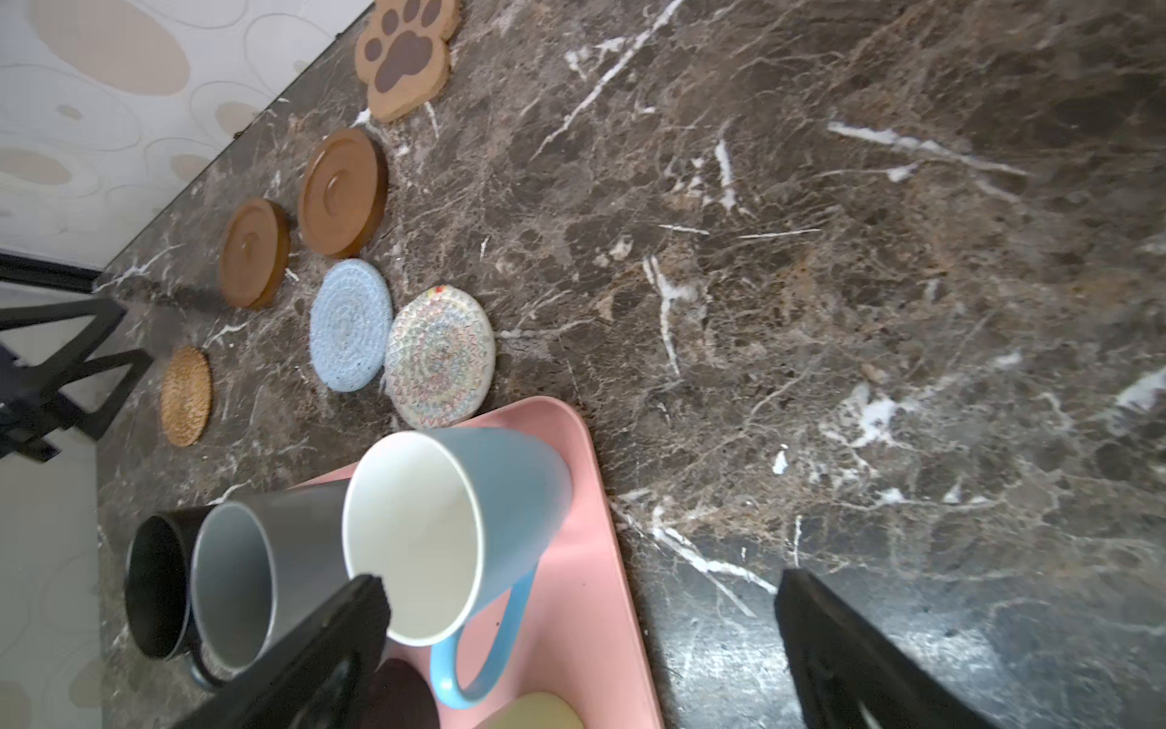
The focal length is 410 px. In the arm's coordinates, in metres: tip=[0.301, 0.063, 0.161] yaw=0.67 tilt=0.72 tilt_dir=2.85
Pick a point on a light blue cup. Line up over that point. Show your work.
Light blue cup: at (435, 502)
Spot straight below the gripper: (698, 484)
Offset right in the picture ~ -0.130 m
Offset up in the picture ~ -0.008 m
Picture right, in the arm's axes = (cos(yaw), sin(yaw)) = (cos(0.67), sin(0.67)) = (0.784, 0.621)
Picture up, in the arm's axes = (-sin(yaw), cos(yaw)) = (-0.621, 0.784)
Move = offset right * picture right + offset up * picture up = -0.130 * (0.784, 0.621) + (-0.008) * (-0.621, 0.784) = (-0.097, -0.087) m
Goal = tip + move = (0.301, 0.063) + (-0.097, -0.087) = (0.204, -0.024) m
Distance to move = sqrt((-0.097)**2 + (-0.087)**2) = 0.130 m
Lined up to begin with (within 0.02 m)? 0.130 >= 0.02, so no
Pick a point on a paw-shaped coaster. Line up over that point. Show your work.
Paw-shaped coaster: at (402, 51)
Spot straight below the gripper: (698, 484)
Offset right in the picture ~ -0.234 m
Offset up in the picture ~ 0.325 m
Picture right, in the arm's axes = (cos(yaw), sin(yaw)) = (cos(0.67), sin(0.67)) = (0.784, 0.621)
Picture up, in the arm's axes = (-sin(yaw), cos(yaw)) = (-0.621, 0.784)
Move = offset right * picture right + offset up * picture up = -0.234 * (0.784, 0.621) + 0.325 * (-0.621, 0.784) = (-0.385, 0.109) m
Goal = tip + move = (0.301, 0.063) + (-0.385, 0.109) = (-0.084, 0.172) m
Distance to move = sqrt((-0.385)**2 + 0.109**2) = 0.400 m
Lined up to begin with (within 0.02 m)? 0.400 >= 0.02, so no
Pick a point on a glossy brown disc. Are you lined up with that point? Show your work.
Glossy brown disc: at (346, 178)
Spot straight below the gripper: (698, 484)
Offset right in the picture ~ -0.300 m
Offset up in the picture ~ 0.234 m
Picture right, in the arm's axes = (cos(yaw), sin(yaw)) = (cos(0.67), sin(0.67)) = (0.784, 0.621)
Picture up, in the arm's axes = (-sin(yaw), cos(yaw)) = (-0.621, 0.784)
Move = offset right * picture right + offset up * picture up = -0.300 * (0.784, 0.621) + 0.234 * (-0.621, 0.784) = (-0.381, -0.003) m
Goal = tip + move = (0.301, 0.063) + (-0.381, -0.003) = (-0.080, 0.060) m
Distance to move = sqrt((-0.381)**2 + (-0.003)**2) = 0.381 m
Lined up (within 0.02 m)? 0.381 >= 0.02, so no
